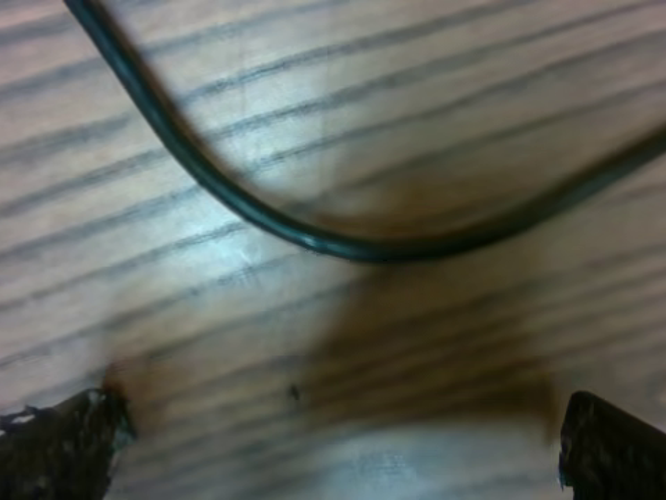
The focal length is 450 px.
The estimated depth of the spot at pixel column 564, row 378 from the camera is 10 centimeters.
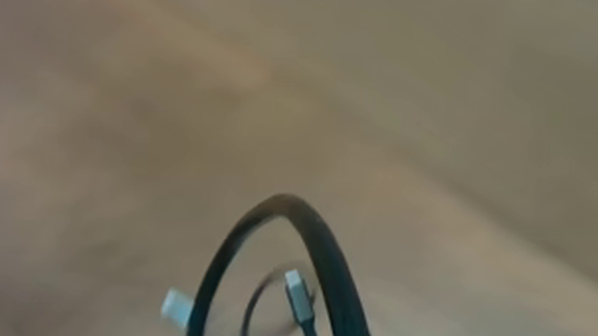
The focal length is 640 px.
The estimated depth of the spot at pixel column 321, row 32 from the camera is 66 centimeters.
